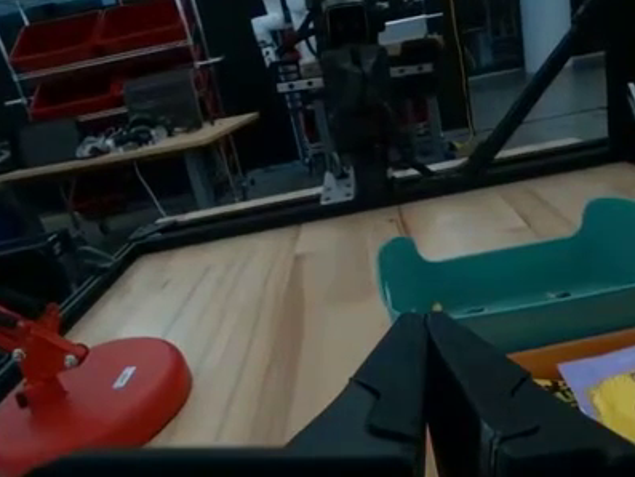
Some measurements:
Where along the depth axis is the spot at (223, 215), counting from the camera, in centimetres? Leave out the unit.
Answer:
84.1
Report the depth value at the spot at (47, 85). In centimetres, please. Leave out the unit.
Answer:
362.5
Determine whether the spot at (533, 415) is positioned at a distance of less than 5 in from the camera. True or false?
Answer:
true
